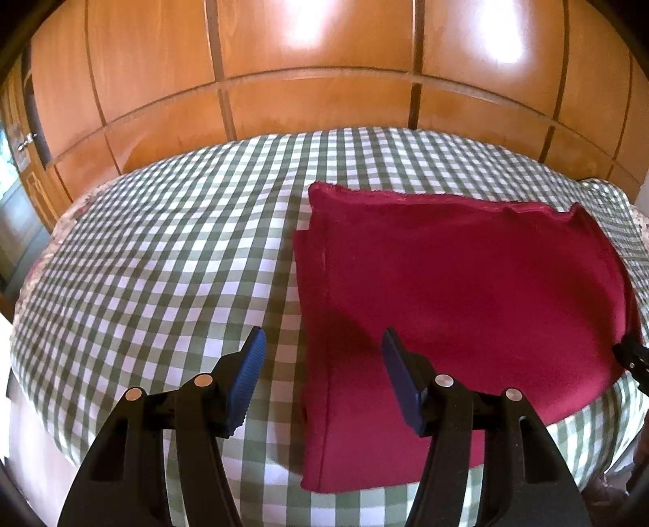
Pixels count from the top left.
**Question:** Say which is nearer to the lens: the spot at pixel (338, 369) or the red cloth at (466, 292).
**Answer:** spot at pixel (338, 369)

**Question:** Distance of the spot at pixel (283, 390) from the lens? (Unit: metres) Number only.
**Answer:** 0.15

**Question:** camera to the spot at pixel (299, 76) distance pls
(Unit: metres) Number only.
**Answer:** 0.37

